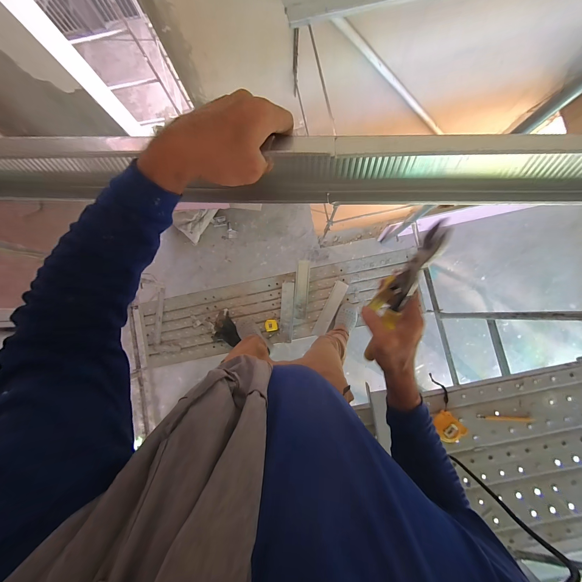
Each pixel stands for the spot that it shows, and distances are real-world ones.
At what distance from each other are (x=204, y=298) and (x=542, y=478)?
1.581 meters

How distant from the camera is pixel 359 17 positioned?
1.357m

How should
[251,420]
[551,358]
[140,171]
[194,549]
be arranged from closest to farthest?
1. [194,549]
2. [140,171]
3. [251,420]
4. [551,358]

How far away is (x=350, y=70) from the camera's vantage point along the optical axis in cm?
163.6

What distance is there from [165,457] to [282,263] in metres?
1.920

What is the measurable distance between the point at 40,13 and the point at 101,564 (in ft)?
7.005

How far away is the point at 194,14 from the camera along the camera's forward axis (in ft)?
4.118

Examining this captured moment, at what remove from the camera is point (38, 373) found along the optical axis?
0.234 m

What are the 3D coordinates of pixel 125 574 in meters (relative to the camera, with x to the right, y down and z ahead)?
(-0.094, 0.160, 0.142)

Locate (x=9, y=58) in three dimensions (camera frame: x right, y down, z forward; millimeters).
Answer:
(-1405, -1158, 1254)

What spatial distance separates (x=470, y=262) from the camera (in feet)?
6.567

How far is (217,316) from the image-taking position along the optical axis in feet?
5.091

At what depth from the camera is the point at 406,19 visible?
57.11 inches

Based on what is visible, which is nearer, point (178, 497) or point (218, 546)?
point (218, 546)

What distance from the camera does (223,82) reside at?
1.550m

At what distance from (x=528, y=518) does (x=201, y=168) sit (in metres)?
1.065

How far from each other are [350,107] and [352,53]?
0.393 metres

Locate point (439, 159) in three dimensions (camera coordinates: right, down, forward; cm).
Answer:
(32.3, -28.5, 54.6)

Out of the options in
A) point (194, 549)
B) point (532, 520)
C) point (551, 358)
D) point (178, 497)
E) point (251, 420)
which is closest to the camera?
point (194, 549)

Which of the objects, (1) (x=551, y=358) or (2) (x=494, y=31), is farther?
(1) (x=551, y=358)

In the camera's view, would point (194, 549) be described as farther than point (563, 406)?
No

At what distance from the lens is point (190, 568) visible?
145mm

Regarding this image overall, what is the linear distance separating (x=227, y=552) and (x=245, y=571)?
1.5 centimetres
